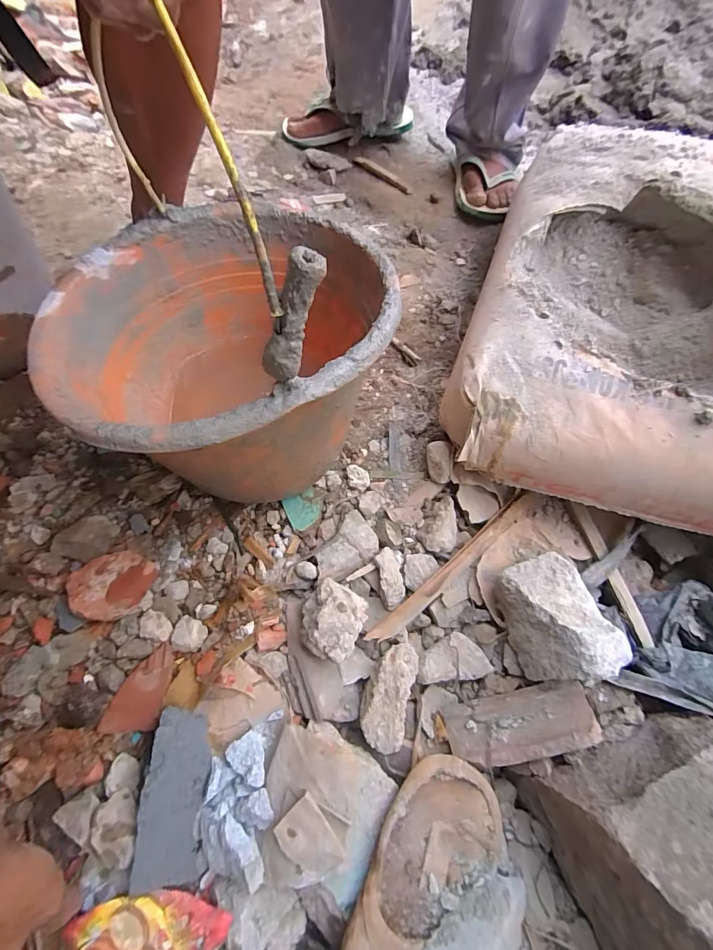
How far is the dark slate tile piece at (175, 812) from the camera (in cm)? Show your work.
Endpoints: (183, 709), (161, 888)
True span ≈ 15.1 cm
Span in pixels = √((183 - 161)² + (888 - 709)²) = 180 px
Focal length ≈ 420 px
Depth = focal length · true span / span in pixels = 420 · 15.1 / 180 = 35.2 cm
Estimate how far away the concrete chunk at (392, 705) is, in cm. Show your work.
Endpoints: (402, 641), (378, 753)
True span ≈ 11.3 cm
Span in pixels = √((402 - 378)² + (753 - 641)²) = 115 px
Depth = focal length · true span / span in pixels = 420 · 11.3 / 115 = 41.3 cm
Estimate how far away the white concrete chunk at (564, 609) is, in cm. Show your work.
Endpoints: (542, 553), (600, 681)
True span ≈ 13.6 cm
Span in pixels = √((600 - 542)² + (681 - 553)²) = 141 px
Depth = focal length · true span / span in pixels = 420 · 13.6 / 141 = 40.5 cm
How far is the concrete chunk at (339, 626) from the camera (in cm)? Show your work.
Endpoints: (348, 587), (314, 655)
True span ≈ 7.4 cm
Span in pixels = √((348 - 314)² + (655 - 587)²) = 76 px
Depth = focal length · true span / span in pixels = 420 · 7.4 / 76 = 40.9 cm
